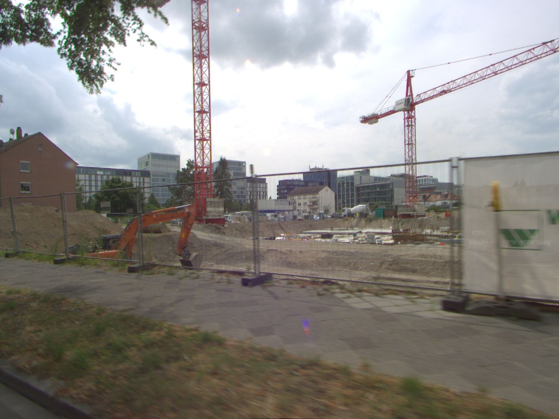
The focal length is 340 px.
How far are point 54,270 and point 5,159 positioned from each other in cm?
4804

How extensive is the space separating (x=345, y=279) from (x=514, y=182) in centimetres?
1945

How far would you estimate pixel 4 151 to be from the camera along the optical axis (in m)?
46.0

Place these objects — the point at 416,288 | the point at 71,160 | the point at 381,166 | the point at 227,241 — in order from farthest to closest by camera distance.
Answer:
the point at 71,160 > the point at 227,241 > the point at 416,288 > the point at 381,166

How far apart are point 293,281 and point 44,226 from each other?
22.0 metres

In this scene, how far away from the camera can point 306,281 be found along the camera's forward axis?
23.0m

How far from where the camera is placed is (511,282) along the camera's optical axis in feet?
14.5

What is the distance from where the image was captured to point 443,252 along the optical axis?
2735 centimetres

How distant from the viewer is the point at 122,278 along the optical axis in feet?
23.8

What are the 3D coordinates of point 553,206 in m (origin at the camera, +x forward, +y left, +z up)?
(4.17, -3.35, 0.03)

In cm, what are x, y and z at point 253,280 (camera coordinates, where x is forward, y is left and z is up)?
(2350, 176, -468)

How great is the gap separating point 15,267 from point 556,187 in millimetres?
11645

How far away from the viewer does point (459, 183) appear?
15.4 feet

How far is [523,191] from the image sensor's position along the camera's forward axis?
4314 mm

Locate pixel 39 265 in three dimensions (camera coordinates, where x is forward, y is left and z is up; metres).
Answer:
(9.63, 6.73, -1.50)

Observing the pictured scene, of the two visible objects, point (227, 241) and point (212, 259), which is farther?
point (227, 241)

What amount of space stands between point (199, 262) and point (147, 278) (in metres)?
21.4

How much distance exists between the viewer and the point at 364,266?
88.4ft

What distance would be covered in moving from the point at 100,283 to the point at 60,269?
9.55ft

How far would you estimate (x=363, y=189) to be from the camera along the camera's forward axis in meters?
5.47

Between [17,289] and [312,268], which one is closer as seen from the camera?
[17,289]

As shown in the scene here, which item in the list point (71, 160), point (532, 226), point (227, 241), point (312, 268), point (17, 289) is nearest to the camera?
point (532, 226)

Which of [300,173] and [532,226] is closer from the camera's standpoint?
[532,226]
